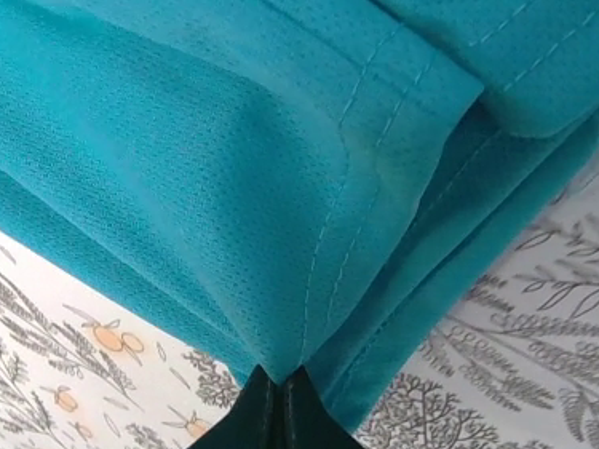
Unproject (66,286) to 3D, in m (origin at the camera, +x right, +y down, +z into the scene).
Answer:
(-0.076, 0.020, 0.201)

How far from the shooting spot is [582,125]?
10.8 cm

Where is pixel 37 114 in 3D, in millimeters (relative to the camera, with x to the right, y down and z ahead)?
(-64, -27, 156)

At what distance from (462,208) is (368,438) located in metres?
0.088

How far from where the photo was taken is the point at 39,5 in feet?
0.455

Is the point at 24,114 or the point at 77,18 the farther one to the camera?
the point at 24,114

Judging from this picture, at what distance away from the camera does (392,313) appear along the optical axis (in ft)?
0.471

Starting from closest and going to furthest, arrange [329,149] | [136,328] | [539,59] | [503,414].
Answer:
[539,59] → [329,149] → [503,414] → [136,328]

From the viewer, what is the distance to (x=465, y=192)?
4.84 inches

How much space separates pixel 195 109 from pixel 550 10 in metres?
0.069

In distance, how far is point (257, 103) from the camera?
5.18 inches

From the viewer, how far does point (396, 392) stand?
0.165 metres

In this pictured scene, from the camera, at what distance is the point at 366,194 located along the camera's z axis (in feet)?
0.418

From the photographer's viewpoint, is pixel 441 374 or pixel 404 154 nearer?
pixel 404 154

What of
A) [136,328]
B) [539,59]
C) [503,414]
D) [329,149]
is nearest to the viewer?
[539,59]

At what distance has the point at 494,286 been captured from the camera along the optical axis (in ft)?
0.438

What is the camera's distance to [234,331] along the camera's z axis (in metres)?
0.162

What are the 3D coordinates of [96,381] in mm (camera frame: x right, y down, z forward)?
(-76, 59, 229)

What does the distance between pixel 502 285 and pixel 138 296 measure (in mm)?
97

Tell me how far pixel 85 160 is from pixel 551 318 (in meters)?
0.116

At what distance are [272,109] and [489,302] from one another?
0.204 feet

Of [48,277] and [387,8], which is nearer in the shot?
[387,8]

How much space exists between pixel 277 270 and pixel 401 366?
4.0 cm
